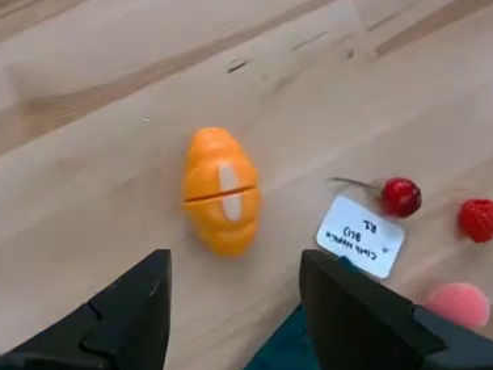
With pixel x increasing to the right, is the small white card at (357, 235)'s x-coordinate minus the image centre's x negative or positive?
Positive
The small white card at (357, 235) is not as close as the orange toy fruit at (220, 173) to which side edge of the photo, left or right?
Left
